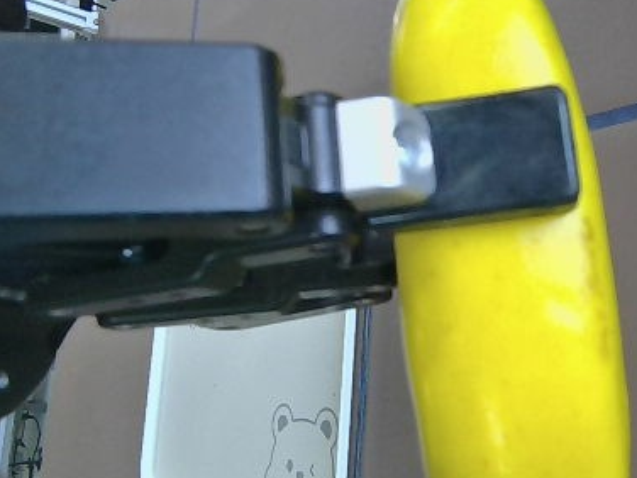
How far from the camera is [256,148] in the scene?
101mm

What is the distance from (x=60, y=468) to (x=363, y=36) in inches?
31.72

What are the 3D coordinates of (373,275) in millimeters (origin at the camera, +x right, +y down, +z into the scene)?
(11, 7, 150)

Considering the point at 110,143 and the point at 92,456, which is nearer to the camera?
the point at 110,143

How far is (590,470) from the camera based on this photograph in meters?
0.113

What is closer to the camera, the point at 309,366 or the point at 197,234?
the point at 197,234

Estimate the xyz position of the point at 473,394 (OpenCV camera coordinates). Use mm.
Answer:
(23, 23, 116)

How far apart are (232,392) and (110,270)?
662mm

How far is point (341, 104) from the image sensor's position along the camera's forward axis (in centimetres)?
11.4

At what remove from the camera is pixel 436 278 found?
0.121 meters

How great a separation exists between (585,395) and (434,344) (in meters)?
0.024

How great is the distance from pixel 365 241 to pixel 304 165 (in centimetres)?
2.1

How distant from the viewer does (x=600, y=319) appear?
0.377 feet

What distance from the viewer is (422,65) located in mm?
132

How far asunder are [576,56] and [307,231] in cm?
40.5

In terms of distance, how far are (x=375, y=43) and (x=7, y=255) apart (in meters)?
0.582

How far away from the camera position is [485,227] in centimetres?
11.8

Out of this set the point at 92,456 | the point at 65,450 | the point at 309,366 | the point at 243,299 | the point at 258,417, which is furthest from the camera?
the point at 65,450

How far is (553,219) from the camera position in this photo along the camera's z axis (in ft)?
0.382

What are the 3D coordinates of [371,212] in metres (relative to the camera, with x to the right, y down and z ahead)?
(0.008, -0.004, 0.120)

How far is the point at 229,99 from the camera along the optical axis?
0.101m

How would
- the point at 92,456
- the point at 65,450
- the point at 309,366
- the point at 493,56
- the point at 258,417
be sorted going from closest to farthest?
the point at 493,56
the point at 309,366
the point at 258,417
the point at 92,456
the point at 65,450

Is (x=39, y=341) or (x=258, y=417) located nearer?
(x=39, y=341)
